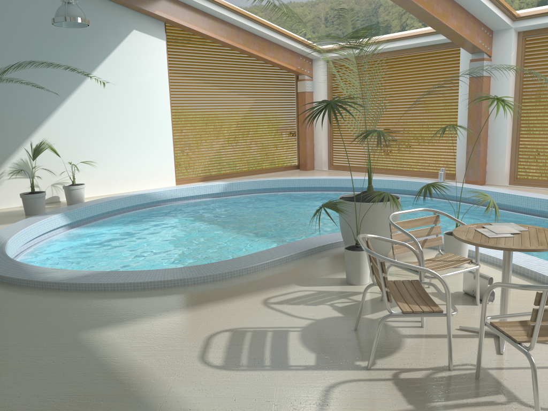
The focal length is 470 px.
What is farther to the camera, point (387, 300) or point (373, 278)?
point (373, 278)

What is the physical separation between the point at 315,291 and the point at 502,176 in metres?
7.03

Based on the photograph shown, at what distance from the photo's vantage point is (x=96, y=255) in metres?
6.54

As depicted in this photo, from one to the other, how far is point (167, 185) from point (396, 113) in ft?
19.3

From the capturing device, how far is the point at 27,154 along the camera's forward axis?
29.5ft

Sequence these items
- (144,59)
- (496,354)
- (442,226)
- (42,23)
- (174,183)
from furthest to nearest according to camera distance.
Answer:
(174,183)
(144,59)
(42,23)
(442,226)
(496,354)

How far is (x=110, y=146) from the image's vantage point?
1001 centimetres

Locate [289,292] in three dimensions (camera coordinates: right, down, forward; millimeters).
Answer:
(140, 770, 4205)

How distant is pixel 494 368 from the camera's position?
9.36 ft

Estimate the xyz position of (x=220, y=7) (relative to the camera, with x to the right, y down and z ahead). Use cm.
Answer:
(-120, -442, 1061)

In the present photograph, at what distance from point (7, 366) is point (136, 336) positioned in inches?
32.4

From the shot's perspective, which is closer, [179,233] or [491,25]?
[179,233]

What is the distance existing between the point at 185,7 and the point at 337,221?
19.7 feet

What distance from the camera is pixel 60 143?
9.35 meters

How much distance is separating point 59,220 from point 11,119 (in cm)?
244

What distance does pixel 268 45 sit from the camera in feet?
39.5

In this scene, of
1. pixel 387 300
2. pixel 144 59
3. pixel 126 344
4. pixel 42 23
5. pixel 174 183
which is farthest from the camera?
pixel 174 183

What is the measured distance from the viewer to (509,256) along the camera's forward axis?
10.3 ft

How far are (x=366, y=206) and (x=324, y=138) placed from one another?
342 inches

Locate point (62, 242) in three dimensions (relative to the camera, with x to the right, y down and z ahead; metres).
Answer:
(-3.26, 0.57, 7.32)

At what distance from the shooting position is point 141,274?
15.0ft

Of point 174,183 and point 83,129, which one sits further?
point 174,183

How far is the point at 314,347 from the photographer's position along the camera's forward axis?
3.20 meters
